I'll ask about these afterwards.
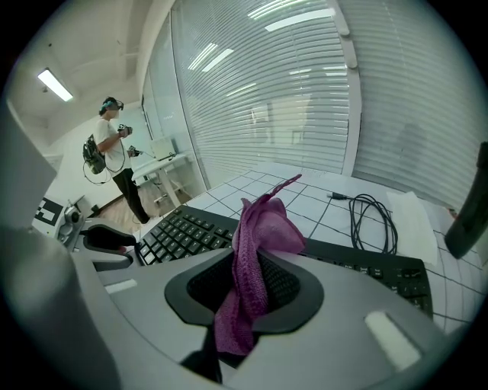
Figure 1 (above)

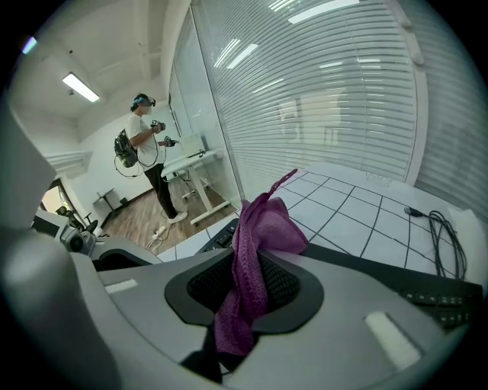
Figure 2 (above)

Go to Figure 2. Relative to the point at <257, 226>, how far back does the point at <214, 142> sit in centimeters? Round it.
106

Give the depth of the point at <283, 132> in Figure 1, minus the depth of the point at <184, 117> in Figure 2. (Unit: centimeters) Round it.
-131

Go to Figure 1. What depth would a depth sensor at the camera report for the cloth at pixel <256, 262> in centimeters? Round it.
9

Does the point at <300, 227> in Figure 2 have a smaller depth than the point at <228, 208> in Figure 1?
yes

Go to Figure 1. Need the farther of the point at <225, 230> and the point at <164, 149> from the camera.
point at <164, 149>

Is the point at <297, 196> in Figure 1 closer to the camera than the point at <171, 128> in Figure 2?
yes

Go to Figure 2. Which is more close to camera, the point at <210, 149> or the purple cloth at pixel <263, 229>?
purple cloth at pixel <263, 229>

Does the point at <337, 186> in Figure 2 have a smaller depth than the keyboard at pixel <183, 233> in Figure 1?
no

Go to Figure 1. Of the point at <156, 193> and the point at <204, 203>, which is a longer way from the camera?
point at <156, 193>

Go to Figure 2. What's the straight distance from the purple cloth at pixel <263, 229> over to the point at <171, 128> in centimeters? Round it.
430

